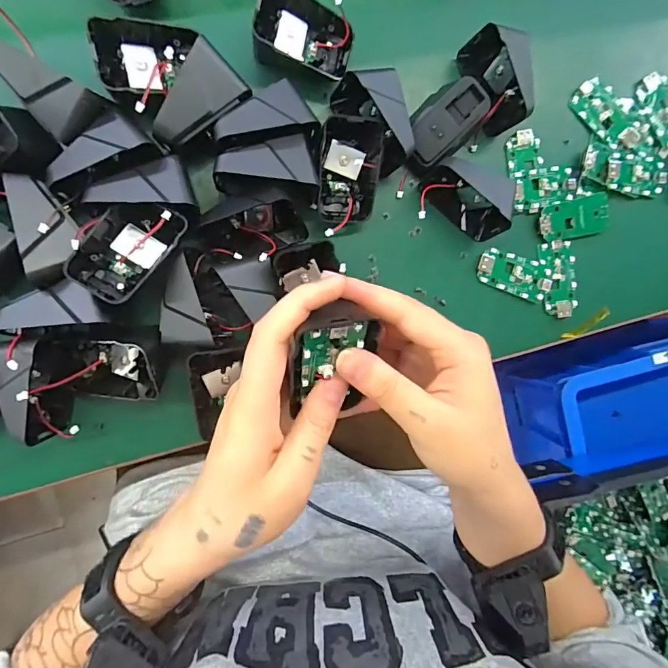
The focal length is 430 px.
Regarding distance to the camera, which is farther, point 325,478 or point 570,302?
point 325,478

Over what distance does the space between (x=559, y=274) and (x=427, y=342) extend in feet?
0.669

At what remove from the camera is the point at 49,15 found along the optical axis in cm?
30.3

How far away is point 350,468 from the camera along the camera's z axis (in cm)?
39.8

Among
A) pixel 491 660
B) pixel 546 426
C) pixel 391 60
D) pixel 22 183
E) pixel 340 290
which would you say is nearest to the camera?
pixel 340 290

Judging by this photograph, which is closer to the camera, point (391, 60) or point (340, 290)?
point (340, 290)

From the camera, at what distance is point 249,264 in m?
0.283

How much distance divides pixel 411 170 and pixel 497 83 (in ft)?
0.300

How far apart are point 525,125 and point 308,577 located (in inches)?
15.26

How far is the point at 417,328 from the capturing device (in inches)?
8.45

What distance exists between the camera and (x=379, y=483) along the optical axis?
39.6 centimetres

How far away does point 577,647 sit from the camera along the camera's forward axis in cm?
28.6

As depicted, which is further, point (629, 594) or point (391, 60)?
point (629, 594)

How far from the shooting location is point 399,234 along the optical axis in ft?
1.091

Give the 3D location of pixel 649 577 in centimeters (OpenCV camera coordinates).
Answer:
(33.6, 25.8, 45.8)

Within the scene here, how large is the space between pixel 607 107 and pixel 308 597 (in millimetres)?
431

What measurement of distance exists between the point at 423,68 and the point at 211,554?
36.4cm

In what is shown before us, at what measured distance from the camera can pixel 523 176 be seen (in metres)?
0.331

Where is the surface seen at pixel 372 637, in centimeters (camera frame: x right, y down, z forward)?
(2.1, 16.8, 24.3)

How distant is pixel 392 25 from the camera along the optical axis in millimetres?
330

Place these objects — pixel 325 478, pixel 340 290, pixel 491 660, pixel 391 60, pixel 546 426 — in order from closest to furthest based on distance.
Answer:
pixel 340 290, pixel 491 660, pixel 391 60, pixel 325 478, pixel 546 426

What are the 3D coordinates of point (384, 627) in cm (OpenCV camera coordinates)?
(2.9, 16.6, 24.7)

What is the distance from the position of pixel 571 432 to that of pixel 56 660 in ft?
1.660
